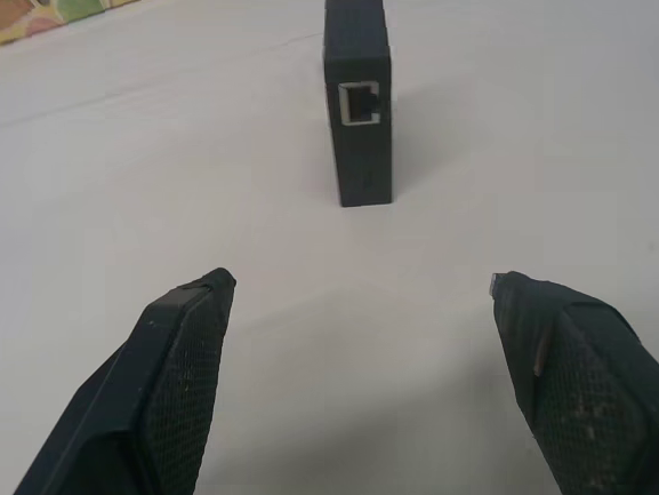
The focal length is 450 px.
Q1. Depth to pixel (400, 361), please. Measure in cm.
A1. 11.7cm

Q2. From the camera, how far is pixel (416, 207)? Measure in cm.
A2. 16.0cm

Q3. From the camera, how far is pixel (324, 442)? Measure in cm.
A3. 10.3cm

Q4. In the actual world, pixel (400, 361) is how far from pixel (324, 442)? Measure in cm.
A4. 2.8cm

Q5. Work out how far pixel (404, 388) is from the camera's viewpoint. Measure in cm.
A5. 11.2cm

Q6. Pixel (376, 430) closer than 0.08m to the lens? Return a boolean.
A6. false

